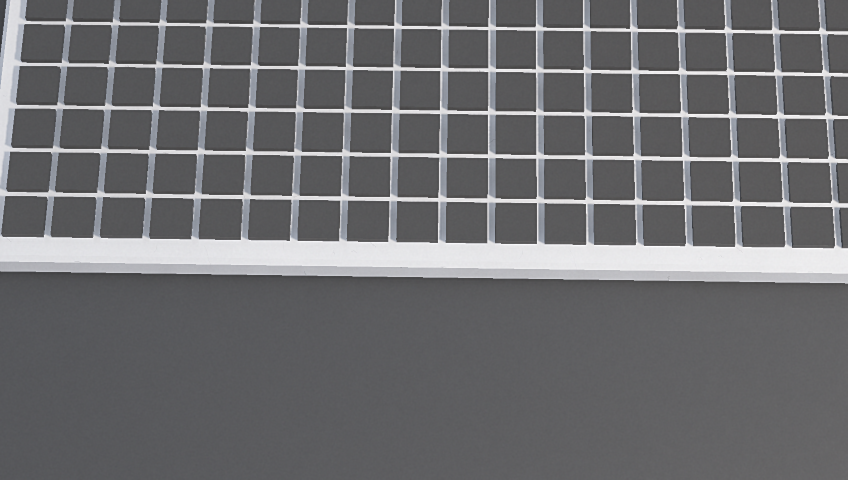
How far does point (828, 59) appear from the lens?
79.1 cm

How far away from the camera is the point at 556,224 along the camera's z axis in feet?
2.50

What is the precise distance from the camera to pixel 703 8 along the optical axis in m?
0.80

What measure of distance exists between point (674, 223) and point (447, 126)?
0.10m

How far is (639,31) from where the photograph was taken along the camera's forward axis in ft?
2.61

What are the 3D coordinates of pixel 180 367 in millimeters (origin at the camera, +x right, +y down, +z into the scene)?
(-93, 49, 756)

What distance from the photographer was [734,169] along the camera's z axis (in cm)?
77.2

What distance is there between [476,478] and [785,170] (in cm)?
17.2

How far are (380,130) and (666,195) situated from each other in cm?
11.4

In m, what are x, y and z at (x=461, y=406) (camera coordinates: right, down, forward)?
(0.014, 0.063, 0.750)

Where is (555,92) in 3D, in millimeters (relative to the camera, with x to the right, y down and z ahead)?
(52, -58, 783)

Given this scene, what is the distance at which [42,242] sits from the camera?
30.00 inches

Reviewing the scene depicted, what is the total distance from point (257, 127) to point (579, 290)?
141 mm

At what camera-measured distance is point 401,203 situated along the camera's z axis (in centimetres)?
76.4

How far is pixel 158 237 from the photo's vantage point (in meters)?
0.76

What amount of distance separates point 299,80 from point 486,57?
2.96 inches

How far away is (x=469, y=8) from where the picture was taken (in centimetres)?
79.8

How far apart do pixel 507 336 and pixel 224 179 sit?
126mm
